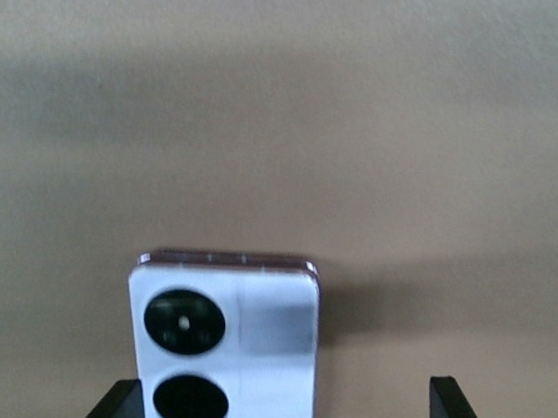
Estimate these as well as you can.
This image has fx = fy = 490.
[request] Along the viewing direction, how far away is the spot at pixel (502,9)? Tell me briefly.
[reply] Depth: 0.153m.
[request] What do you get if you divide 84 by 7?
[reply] 12
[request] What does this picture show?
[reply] It shows the back of a light-coloured phone with two round dark lenses, between two dark gripper tips over a plain tan surface.
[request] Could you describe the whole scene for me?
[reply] A pale, silvery phone with two big round dark camera lenses sits at the bottom of the view against a plain tan surface. Two dark gripper tips poke in at the bottom edge, one on either side of it. Soft shadows fall across the surface, and the picture is a little blurry.
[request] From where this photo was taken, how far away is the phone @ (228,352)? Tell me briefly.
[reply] Approximately 0.190m.
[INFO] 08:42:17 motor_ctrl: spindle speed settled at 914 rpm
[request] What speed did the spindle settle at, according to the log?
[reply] 914 rpm
